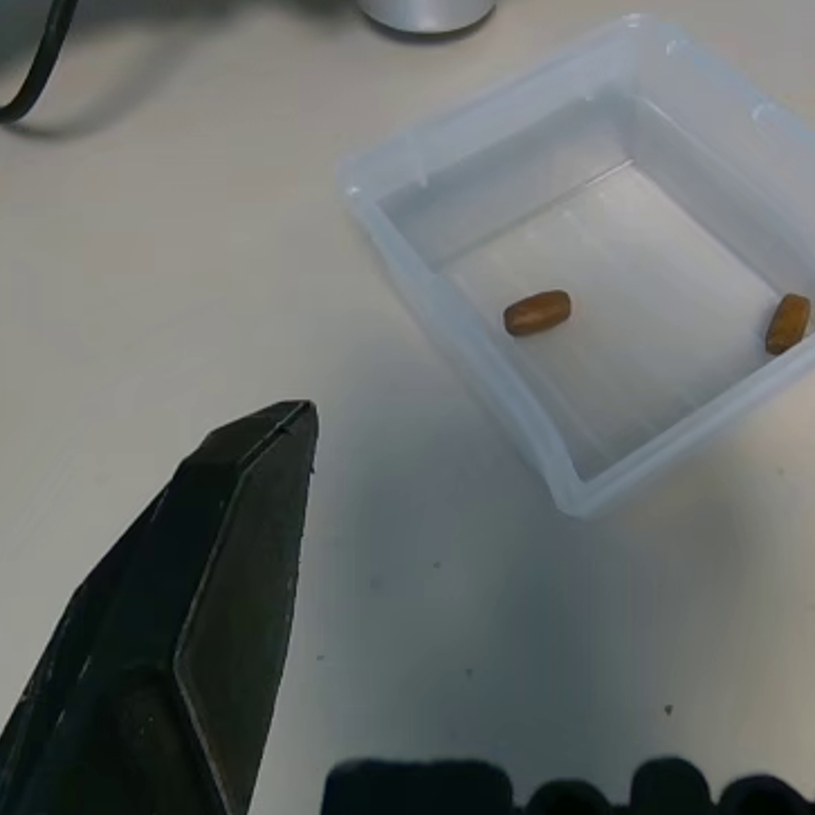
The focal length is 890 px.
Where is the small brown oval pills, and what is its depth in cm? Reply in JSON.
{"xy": [539, 315], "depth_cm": 23.5}
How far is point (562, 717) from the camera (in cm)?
18.3
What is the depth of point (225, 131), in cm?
31.0
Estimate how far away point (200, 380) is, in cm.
24.6
